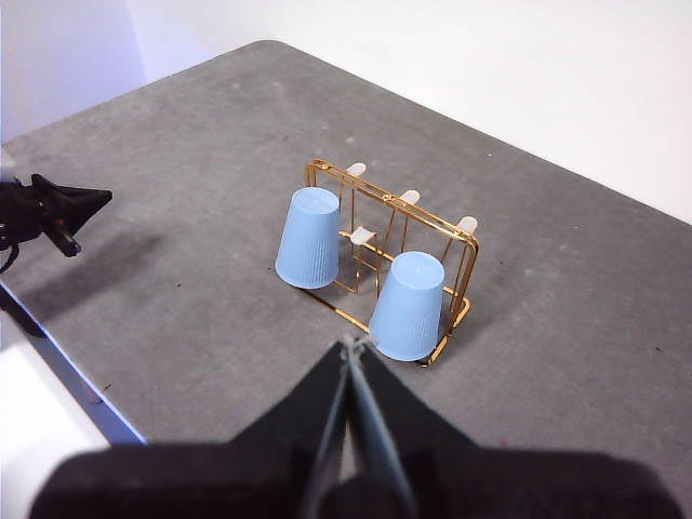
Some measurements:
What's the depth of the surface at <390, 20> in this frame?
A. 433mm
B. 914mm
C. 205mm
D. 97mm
B
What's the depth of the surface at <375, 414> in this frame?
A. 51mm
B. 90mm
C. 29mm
B
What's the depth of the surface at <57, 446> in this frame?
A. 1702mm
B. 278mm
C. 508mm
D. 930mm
C
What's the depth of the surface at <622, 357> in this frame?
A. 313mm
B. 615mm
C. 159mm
B
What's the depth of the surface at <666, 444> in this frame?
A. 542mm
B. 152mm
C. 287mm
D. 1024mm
A
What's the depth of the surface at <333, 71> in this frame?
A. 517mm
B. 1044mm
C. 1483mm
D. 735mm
B
